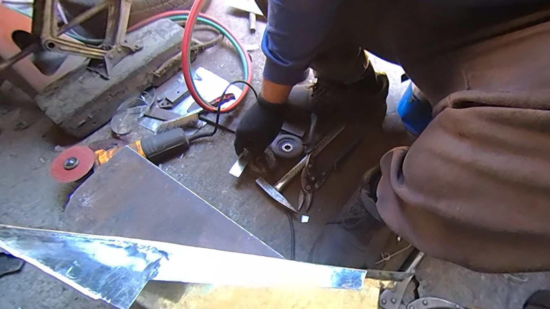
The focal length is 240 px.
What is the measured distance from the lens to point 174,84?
0.758 meters

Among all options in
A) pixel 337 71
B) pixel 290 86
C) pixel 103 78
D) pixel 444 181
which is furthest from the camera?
pixel 103 78

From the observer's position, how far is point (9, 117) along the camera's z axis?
2.268 feet

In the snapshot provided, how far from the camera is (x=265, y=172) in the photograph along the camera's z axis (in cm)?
60.4

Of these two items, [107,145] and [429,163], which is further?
[107,145]

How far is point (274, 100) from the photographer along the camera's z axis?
17.59 inches

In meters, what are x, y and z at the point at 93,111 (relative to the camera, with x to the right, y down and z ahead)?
(-0.474, -0.112, 0.627)

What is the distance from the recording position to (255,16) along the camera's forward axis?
2.940 ft

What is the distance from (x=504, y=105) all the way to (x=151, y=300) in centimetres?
36.3

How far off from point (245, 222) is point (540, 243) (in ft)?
1.576

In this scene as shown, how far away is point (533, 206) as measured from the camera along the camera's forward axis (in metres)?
0.148

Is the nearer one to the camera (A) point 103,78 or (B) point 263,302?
(B) point 263,302

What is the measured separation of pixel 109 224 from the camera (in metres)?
0.310

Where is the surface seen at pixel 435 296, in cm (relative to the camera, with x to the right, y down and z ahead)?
(32.0, 28.1, 47.8)

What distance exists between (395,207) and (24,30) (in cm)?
102.1

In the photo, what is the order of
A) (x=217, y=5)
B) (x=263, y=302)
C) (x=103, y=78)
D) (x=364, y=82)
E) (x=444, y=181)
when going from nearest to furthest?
1. (x=444, y=181)
2. (x=263, y=302)
3. (x=364, y=82)
4. (x=103, y=78)
5. (x=217, y=5)

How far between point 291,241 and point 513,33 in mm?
472

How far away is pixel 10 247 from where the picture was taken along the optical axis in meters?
0.258

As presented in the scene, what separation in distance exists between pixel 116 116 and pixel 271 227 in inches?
20.68

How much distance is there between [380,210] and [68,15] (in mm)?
1065

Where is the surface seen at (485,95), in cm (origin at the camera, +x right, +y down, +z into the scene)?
(14.8, -4.2, 16.9)

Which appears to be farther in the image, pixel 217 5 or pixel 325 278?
pixel 217 5

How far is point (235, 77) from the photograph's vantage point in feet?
2.544
